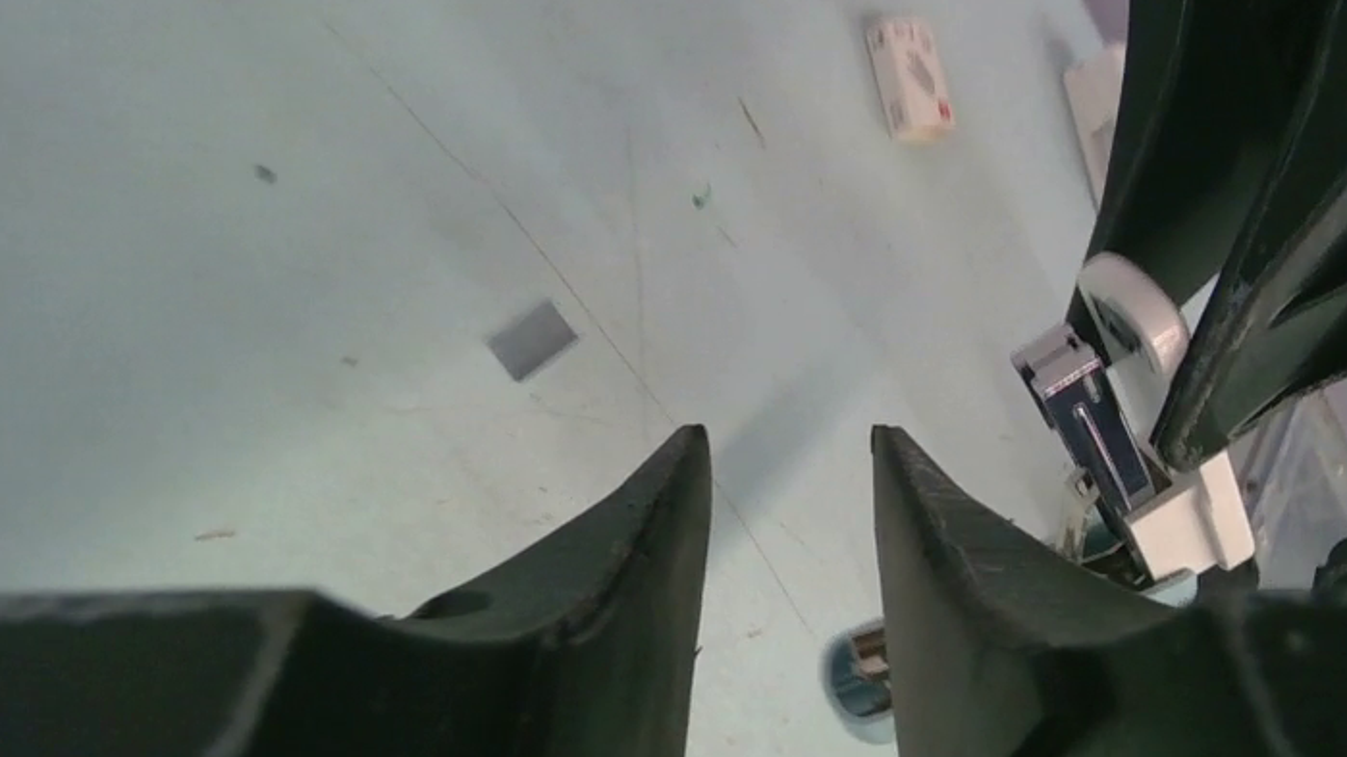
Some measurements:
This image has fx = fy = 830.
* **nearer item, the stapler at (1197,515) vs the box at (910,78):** the stapler
